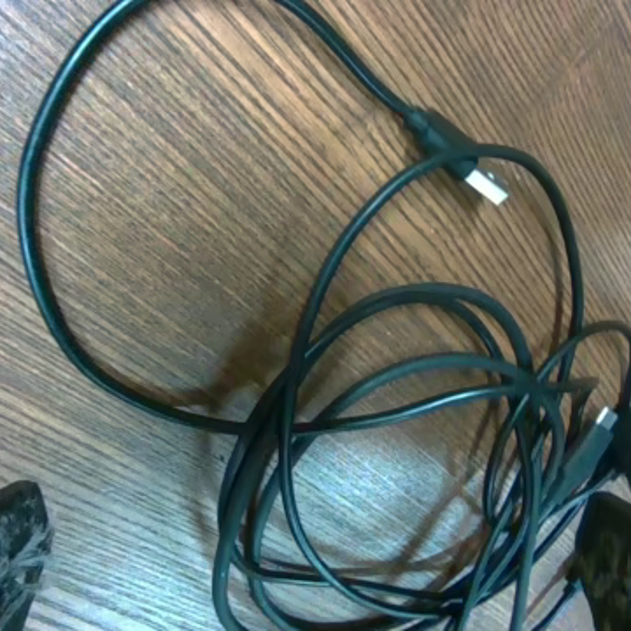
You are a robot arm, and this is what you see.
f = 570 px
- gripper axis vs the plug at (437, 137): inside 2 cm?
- no
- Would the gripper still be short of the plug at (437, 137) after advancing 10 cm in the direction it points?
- no
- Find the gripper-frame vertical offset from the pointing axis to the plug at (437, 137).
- up 4.9 cm
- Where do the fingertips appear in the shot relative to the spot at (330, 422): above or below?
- below
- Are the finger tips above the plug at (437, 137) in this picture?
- no
